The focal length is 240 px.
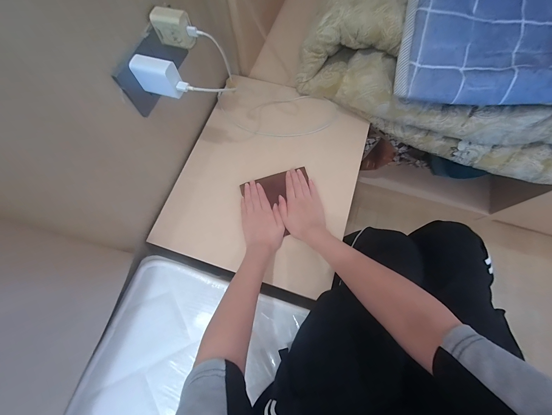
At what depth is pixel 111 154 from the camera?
382mm

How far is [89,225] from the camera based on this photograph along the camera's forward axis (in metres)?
0.379

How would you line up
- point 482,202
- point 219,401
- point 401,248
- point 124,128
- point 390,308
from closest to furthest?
point 219,401, point 390,308, point 124,128, point 401,248, point 482,202

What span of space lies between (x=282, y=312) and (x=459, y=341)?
0.953 feet

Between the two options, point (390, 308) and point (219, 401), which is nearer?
point (219, 401)

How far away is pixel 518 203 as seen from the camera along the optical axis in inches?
50.93

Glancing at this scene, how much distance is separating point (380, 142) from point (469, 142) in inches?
9.99

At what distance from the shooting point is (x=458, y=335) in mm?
235

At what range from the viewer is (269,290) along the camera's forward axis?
1.534 ft

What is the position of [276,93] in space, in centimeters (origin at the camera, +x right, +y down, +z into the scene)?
(0.0, -30.0, 62.3)

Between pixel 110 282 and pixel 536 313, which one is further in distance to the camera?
pixel 536 313

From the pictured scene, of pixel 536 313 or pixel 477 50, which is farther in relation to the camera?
pixel 536 313

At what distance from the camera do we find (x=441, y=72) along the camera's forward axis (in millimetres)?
430

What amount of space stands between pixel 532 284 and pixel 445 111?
3.500 feet

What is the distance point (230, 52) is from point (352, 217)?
0.760 m

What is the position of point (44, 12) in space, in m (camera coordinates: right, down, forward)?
(-0.246, -0.207, 0.251)

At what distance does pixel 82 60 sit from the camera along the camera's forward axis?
0.298 meters

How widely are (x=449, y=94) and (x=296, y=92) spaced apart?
0.339 meters

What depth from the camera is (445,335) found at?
241 mm

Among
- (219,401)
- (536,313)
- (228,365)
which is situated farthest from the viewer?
(536,313)

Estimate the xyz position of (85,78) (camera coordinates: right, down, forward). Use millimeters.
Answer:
(-248, -168, 307)

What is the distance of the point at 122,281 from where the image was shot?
0.451m

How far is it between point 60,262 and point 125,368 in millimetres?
219
